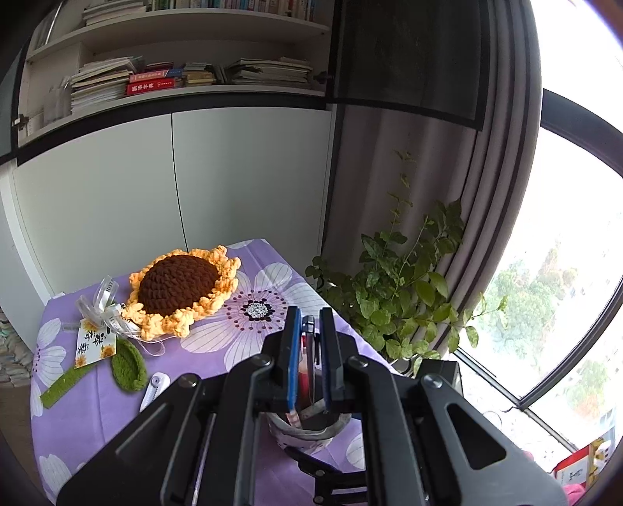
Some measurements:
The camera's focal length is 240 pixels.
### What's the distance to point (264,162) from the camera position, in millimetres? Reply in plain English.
Depth: 691 mm.

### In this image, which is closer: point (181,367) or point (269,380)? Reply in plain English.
Point (269,380) is closer.

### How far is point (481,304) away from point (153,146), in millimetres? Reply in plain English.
Roughly 996 mm in a straight line.

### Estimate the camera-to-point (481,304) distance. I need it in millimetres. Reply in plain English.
I'd say 559 mm.

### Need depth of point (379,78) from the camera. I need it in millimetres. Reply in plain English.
About 548 mm.

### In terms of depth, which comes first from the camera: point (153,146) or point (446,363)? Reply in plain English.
I'd say point (446,363).

